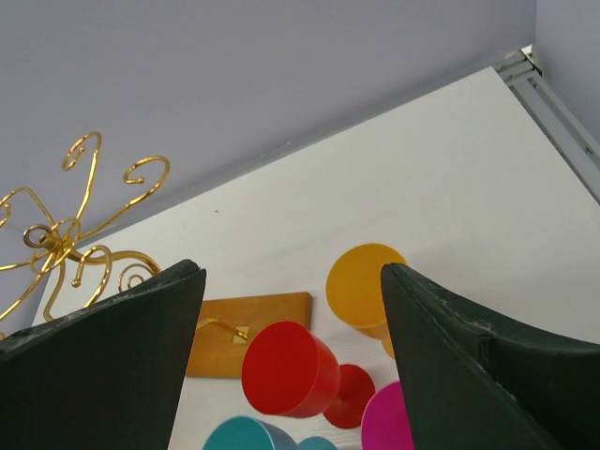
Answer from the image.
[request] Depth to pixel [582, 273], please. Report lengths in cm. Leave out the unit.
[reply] 41.0
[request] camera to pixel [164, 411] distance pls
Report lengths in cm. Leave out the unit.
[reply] 10.7
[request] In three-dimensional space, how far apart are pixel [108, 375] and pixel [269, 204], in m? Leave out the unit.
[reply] 0.628
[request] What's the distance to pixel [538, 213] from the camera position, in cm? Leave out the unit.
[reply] 46.7
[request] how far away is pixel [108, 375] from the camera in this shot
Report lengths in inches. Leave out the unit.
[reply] 2.9
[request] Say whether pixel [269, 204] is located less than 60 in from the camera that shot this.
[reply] Yes
